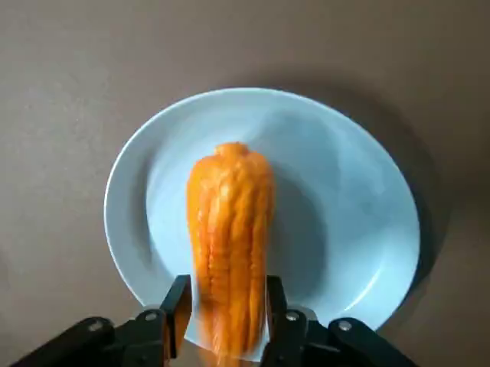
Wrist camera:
Query: Give me the in-plane correction for aiming the gripper at the orange corn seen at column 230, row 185.
A) right 0.2 cm and down 5.7 cm B) right 0.2 cm and up 5.7 cm
Result: B)
